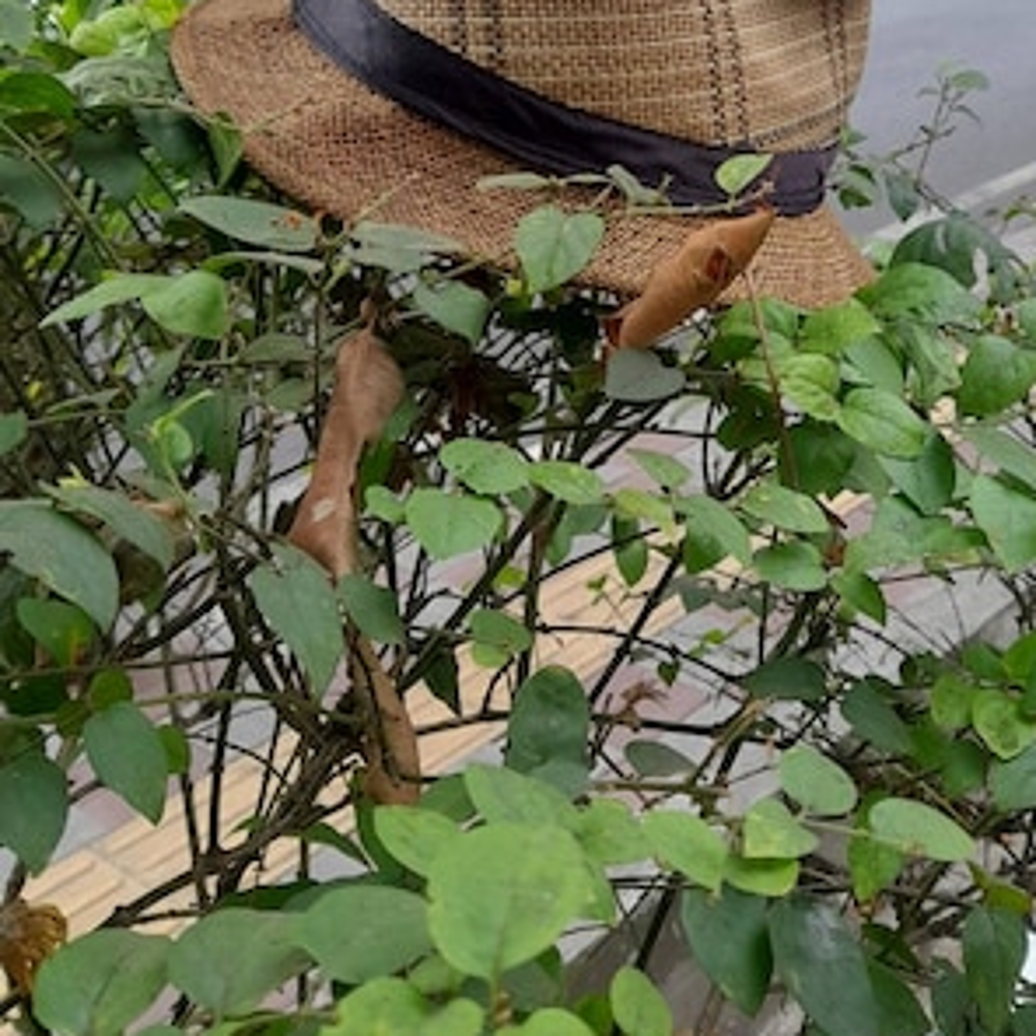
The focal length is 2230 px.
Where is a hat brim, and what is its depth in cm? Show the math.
Location: (432, 162)
Edge pixels: (173, 57), (831, 302)
Size in the image = √((831 - 173)² + (302 - 57)²) = 702 px
Real size ≈ 24.8 cm
Depth = focal length × real size / size in the image = 2230 × 24.8 / 702 = 78.8 cm
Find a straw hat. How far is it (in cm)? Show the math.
Location: (551, 47)
Edge pixels: (187, 19), (859, 75)
Size in the image = √((859 - 187)² + (75 - 19)²) = 674 px
Real size ≈ 24.0 cm
Depth = focal length × real size / size in the image = 2230 × 24.0 / 674 = 79.4 cm
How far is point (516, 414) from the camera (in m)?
0.803
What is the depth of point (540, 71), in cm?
78.2
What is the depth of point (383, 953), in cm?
51.7
